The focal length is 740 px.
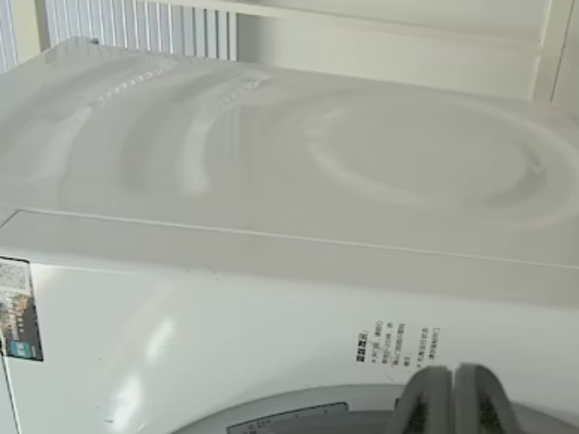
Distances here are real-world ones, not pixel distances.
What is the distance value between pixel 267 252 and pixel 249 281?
3.0cm

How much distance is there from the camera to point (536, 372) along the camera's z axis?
413 millimetres

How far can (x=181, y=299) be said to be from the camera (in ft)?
1.409

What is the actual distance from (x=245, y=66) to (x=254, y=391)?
48.5cm

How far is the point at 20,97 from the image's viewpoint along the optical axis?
0.687 m

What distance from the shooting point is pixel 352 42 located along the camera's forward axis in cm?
144.9

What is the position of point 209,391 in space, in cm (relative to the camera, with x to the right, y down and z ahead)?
(-5.0, 10.5, 45.1)

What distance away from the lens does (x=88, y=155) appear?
569 mm

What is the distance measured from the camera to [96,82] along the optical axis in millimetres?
746

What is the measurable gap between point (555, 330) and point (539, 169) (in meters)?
0.245

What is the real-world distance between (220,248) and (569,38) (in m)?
1.128

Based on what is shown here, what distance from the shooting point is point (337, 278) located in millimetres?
421

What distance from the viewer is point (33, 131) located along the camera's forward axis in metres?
0.604

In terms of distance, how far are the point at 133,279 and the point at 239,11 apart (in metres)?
1.095

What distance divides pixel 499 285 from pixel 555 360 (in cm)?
5.6

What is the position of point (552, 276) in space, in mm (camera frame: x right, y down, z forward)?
(157, 34, 427)

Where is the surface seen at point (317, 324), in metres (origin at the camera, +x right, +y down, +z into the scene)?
(0.014, 0.061, 0.423)

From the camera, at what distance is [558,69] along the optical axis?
1.295 m
